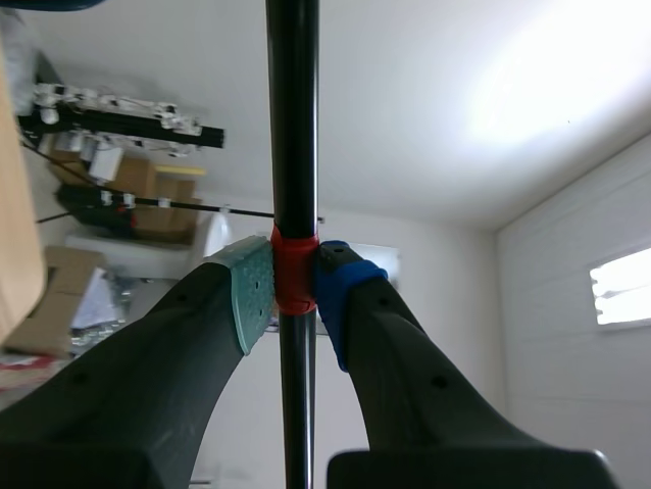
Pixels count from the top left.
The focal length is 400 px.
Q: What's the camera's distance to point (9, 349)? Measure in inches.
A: about 68.6in
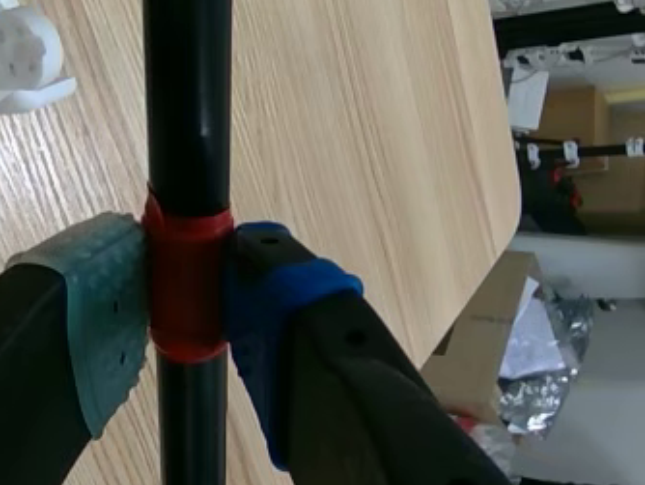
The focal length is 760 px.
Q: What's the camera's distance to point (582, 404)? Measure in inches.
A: about 100.3in
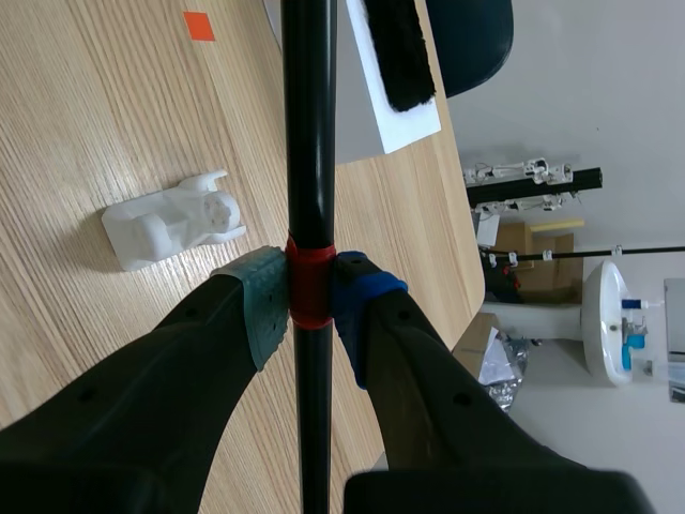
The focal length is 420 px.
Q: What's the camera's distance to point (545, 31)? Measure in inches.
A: about 53.3in
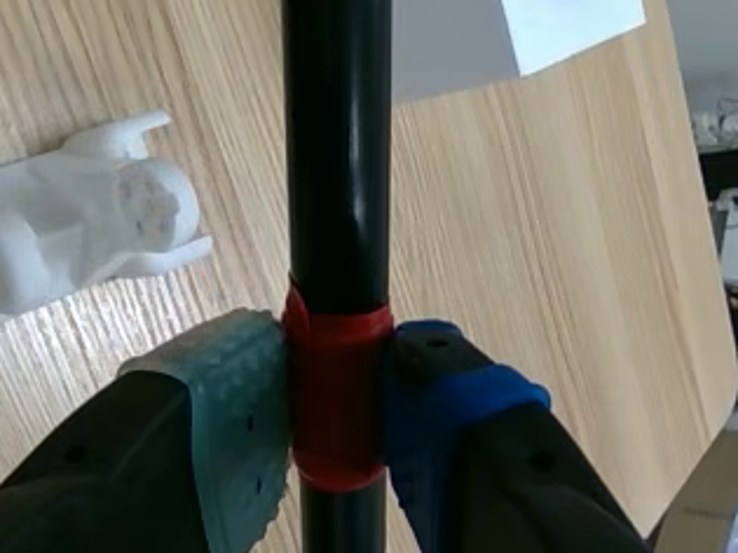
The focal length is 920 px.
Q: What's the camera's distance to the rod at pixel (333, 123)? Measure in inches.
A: about 4.2in
